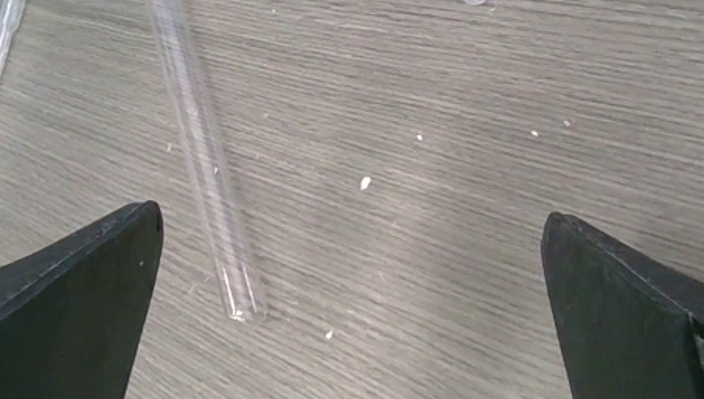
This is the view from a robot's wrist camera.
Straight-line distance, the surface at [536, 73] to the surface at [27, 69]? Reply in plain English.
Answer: Estimated: 31.3 centimeters.
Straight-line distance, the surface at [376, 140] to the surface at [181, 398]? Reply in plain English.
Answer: Estimated: 14.9 centimeters.
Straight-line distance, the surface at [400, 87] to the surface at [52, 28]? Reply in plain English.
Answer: Estimated: 24.2 centimeters.
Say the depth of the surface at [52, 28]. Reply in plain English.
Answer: Around 39.4 centimeters.
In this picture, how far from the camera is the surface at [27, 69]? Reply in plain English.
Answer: That's 40.4 centimeters.
